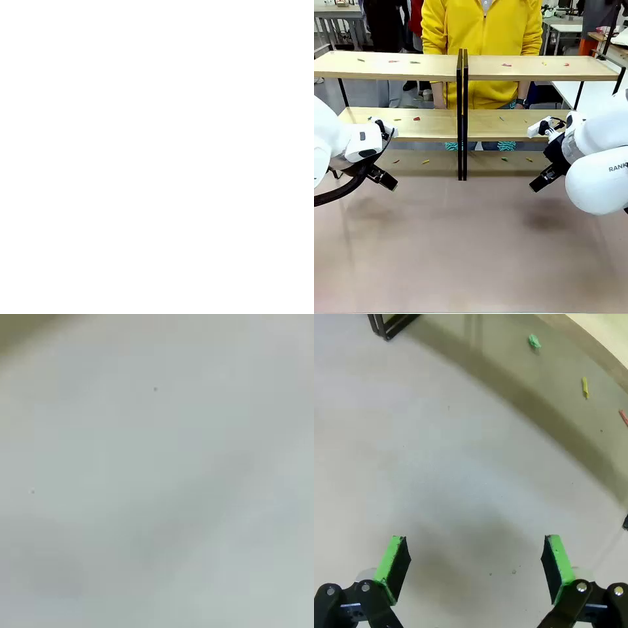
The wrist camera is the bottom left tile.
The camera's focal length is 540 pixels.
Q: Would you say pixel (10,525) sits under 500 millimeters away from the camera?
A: Yes
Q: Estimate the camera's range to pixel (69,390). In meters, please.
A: 0.245 meters
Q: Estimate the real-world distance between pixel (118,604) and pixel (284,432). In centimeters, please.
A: 10.8 centimeters
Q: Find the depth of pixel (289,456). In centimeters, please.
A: 24.5 centimeters
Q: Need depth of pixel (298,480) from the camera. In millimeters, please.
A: 243 millimeters
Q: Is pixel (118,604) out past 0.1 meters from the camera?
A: Yes
